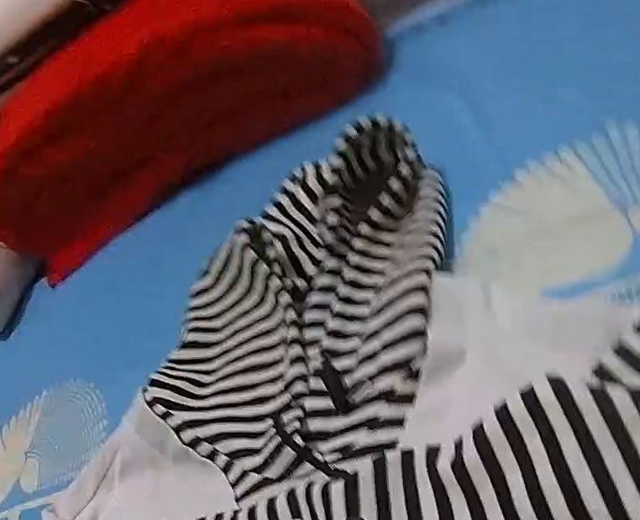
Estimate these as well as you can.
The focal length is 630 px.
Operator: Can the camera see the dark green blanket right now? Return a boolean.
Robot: false
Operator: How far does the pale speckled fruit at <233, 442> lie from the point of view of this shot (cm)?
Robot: I can't answer that: there isn't a pale speckled fruit in the photo.
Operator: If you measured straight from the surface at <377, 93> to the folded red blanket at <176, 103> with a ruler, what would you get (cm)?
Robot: 23.7 cm
